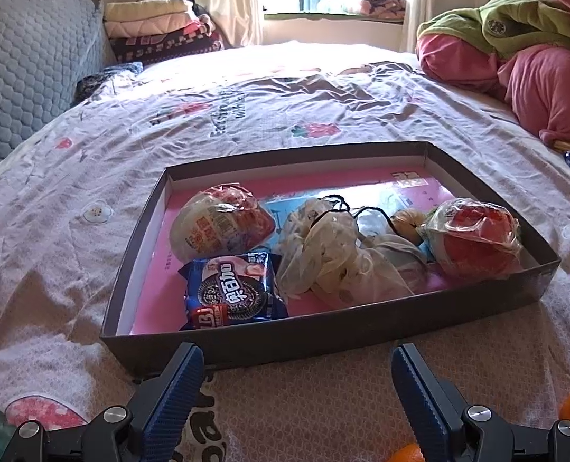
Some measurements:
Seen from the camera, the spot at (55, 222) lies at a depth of 29.4 centimeters.
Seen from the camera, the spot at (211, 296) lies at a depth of 17.8 centimeters.
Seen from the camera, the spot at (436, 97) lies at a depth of 62.5 centimeters.
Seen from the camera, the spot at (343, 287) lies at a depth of 17.5 centimeters.
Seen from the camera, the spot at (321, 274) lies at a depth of 17.5 centimeters.
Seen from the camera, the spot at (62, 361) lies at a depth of 17.3 centimeters.
